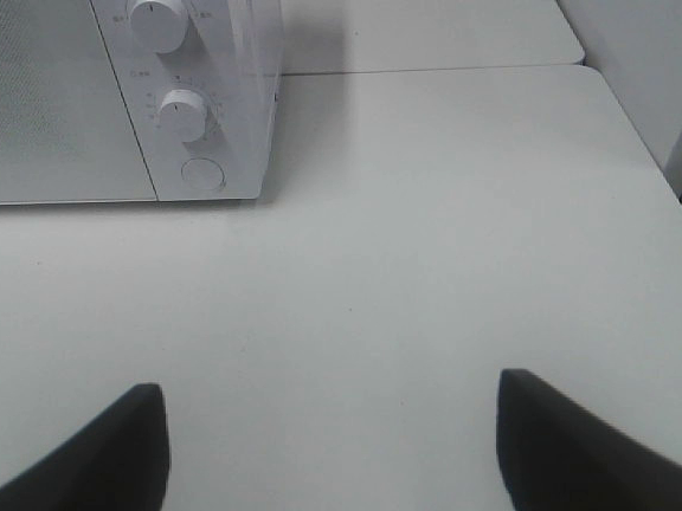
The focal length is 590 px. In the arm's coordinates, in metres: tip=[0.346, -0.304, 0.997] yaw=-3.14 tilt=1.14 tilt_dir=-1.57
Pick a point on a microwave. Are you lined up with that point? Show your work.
Microwave: pixel (88, 96)
Where the gripper would land if it went straight down: below the picture
Gap right in the picture: about -0.167 m
Gap up in the picture: about 0.339 m
Picture right, in the arm's axes = (cos(yaw), sin(yaw)) = (cos(-3.14), sin(-3.14)) = (-1.000, -0.002)
Picture up, in the arm's axes = (-sin(yaw), cos(yaw)) = (0.002, -1.000)
Move = gap right * picture right + gap up * picture up = -0.167 * (-1.000, -0.002) + 0.339 * (0.002, -1.000) = (0.168, -0.339) m
Target = tip + move = (0.346, -0.304) + (0.168, -0.339) = (0.514, -0.643) m
Length of the move = sqrt(0.168^2 + (-0.339)^2) = 0.378 m
Lined up (within 0.02 m)? 0.378 >= 0.02, so no
